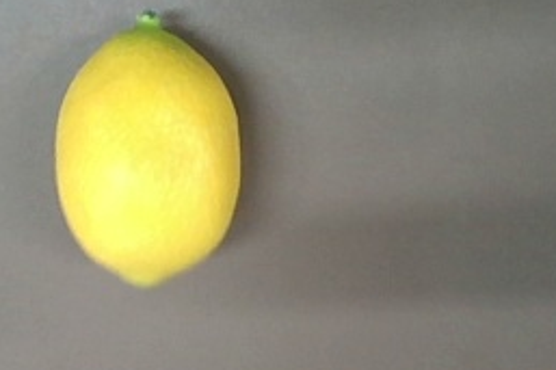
**Question:** Is the width of the lemon at (146, 124) above 0.04 metres? Return a boolean.
**Answer:** True

